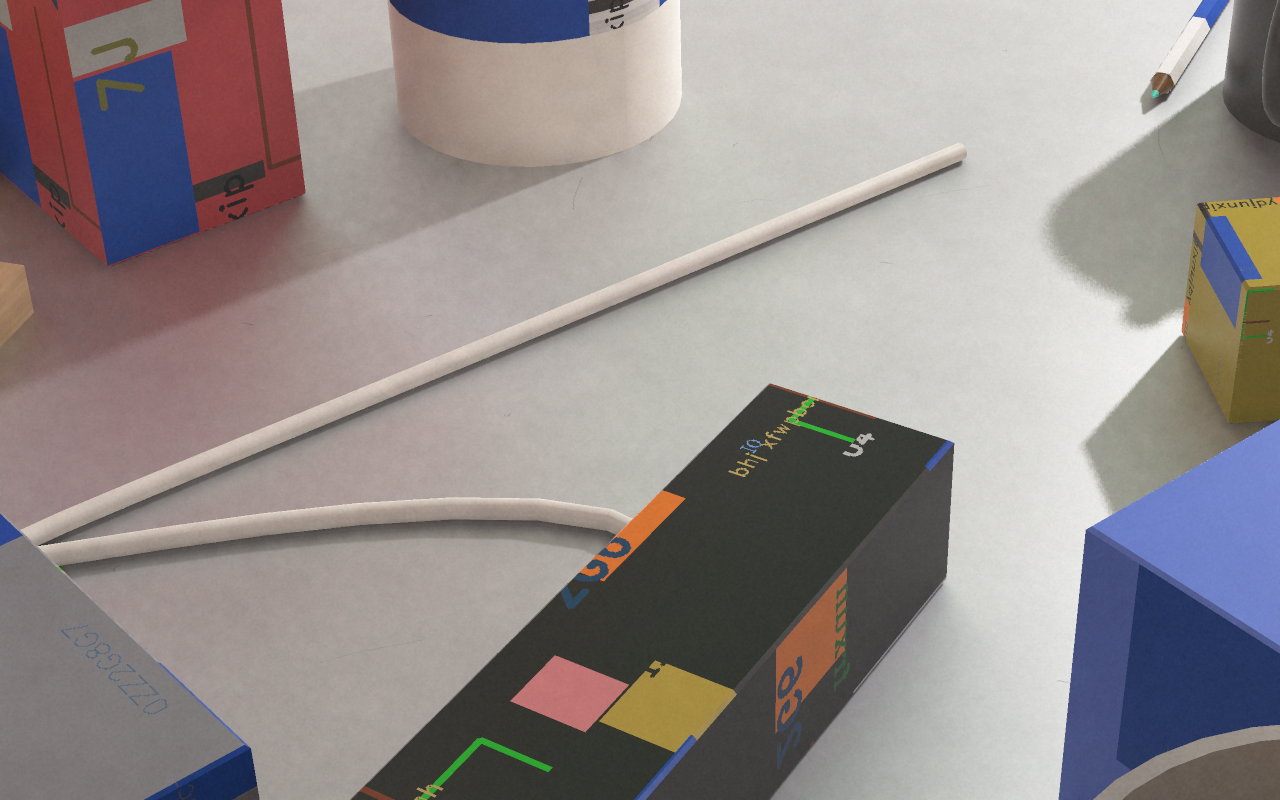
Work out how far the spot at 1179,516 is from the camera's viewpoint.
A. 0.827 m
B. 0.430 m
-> B
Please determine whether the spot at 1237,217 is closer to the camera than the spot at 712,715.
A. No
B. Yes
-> A
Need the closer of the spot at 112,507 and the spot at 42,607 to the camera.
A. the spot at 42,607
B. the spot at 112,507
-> A
